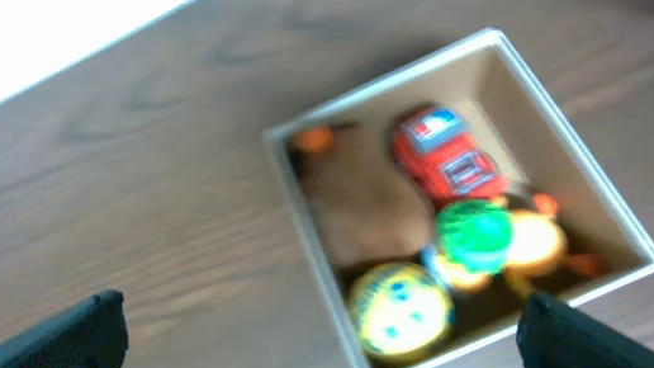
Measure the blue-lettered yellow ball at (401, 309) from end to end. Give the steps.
Actual span ≈ 6.1 cm
Endpoints: (386, 264), (417, 358)
Span in the image = sqrt((417 - 386)^2 + (358 - 264)^2) = 99 px
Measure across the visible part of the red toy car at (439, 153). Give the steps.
Actual span ≈ 7.7 cm
Endpoints: (411, 116), (471, 196)
Span in the image = sqrt((471 - 411)^2 + (196 - 116)^2) = 100 px
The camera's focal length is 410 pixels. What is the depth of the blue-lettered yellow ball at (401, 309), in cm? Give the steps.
Distance = focal length * actual span / span in the image = 410 * 6.1 / 99 = 25.3 cm
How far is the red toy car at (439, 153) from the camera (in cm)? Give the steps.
Distance = focal length * actual span / span in the image = 410 * 7.7 / 100 = 31.6 cm
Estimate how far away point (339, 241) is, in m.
0.293
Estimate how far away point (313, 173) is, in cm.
30.1
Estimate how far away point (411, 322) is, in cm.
25.5
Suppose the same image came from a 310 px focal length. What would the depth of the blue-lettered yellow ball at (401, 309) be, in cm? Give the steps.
Distance = focal length * actual span / span in the image = 310 * 6.1 / 99 = 19.1 cm
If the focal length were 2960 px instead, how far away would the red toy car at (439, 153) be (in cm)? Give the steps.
Distance = focal length * actual span / span in the image = 2960 * 7.7 / 100 = 227.9 cm
